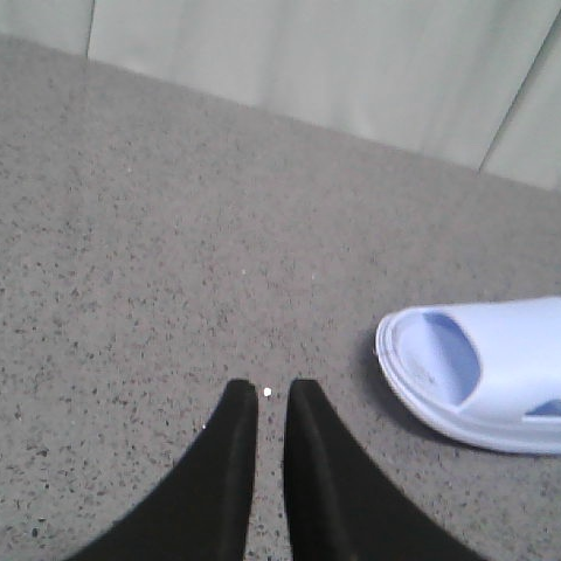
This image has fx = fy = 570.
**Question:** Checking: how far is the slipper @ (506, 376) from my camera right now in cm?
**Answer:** Approximately 30.1cm.

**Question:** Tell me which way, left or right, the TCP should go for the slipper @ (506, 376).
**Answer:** Should be right.

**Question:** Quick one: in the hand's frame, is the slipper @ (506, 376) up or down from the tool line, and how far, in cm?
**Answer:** The gripper should go 9.2cm down.

